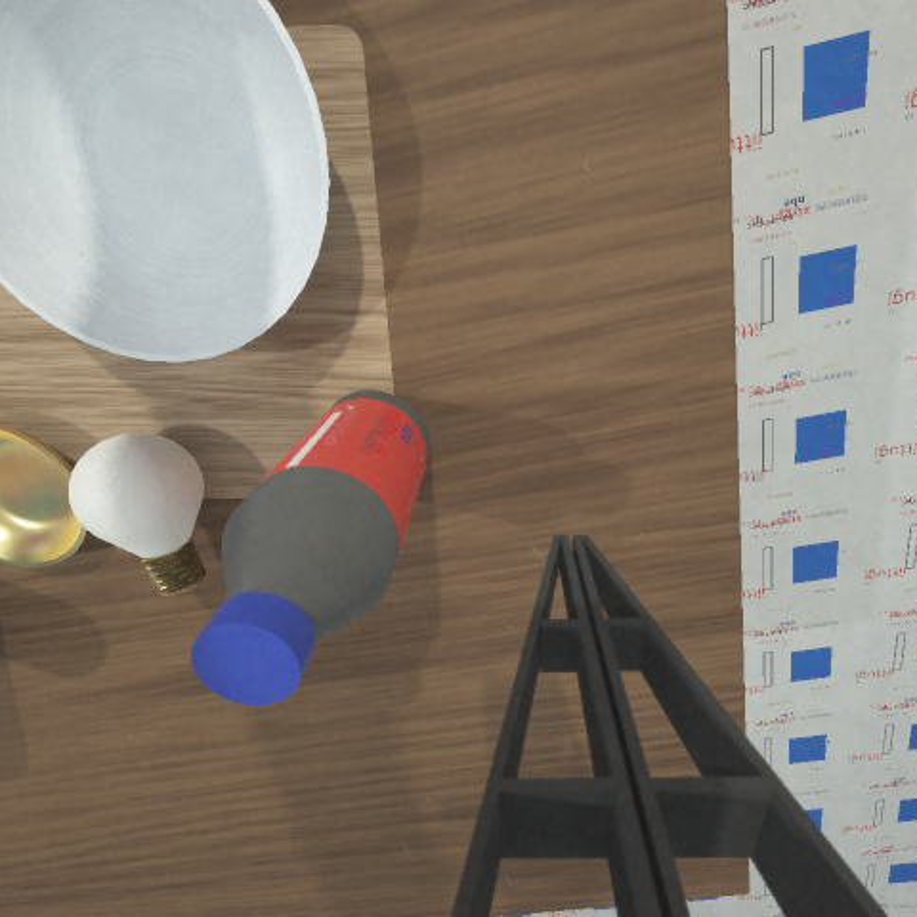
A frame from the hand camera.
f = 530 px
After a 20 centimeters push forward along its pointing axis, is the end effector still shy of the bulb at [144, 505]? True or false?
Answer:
False
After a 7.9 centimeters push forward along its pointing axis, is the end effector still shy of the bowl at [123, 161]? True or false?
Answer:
True
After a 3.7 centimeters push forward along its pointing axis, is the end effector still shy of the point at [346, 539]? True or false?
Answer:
True
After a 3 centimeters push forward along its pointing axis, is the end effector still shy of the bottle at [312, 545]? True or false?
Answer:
True
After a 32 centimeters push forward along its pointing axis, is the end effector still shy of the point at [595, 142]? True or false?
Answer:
False
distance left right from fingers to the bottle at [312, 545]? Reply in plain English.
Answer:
The left/right displacement of the bottle at [312, 545] relative to the tool tip is 74 millimeters left.
